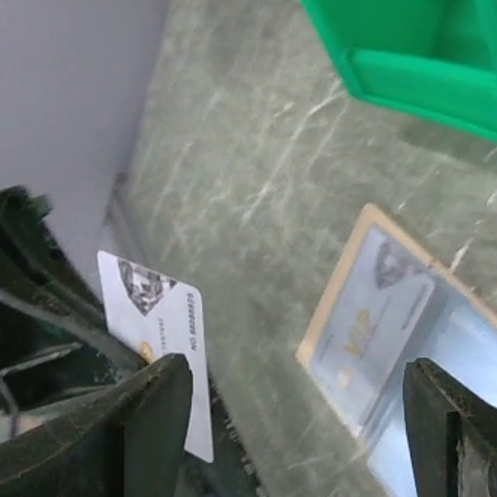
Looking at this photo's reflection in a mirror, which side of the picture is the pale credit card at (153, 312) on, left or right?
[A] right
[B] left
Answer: [A] right
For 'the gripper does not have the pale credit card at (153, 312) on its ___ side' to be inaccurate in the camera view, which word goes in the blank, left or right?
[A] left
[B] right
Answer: [A] left
